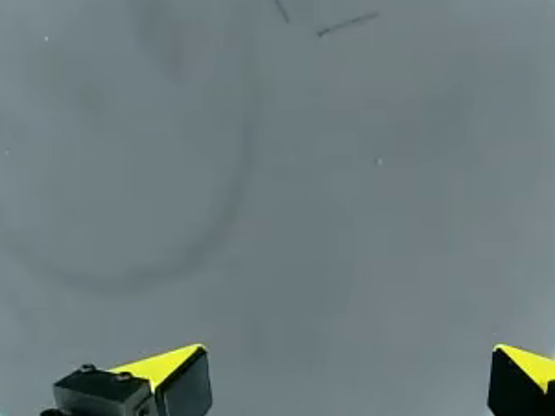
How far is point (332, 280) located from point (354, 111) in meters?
0.123

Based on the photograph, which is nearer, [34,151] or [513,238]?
[34,151]

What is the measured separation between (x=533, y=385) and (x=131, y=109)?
26.3 cm

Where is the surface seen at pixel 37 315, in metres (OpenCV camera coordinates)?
(-0.176, 0.073, 0.234)

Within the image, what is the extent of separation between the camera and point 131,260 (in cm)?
24.7

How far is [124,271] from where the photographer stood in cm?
24.6

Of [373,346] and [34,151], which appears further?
[373,346]

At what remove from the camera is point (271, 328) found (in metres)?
0.260

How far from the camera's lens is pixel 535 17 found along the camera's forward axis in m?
0.310

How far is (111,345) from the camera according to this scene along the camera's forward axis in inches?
9.53

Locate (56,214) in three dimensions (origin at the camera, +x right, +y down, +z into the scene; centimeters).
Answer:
(-15.5, 0.3, 23.9)

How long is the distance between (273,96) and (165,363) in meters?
0.207

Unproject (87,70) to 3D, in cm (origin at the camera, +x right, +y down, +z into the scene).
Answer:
(-14.0, -9.5, 24.3)

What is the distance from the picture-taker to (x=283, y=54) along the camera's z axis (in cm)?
26.6

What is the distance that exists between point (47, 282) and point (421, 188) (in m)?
0.284

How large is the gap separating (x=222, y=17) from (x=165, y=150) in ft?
0.341

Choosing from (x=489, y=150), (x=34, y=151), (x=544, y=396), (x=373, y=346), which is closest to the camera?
(x=544, y=396)

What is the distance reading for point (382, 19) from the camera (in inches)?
11.02

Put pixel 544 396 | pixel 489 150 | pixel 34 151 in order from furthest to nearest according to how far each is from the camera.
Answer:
pixel 489 150, pixel 34 151, pixel 544 396

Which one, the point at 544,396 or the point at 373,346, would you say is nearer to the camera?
the point at 544,396

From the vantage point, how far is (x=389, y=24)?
281 millimetres

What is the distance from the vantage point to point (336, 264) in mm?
269

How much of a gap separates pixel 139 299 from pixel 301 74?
0.191m
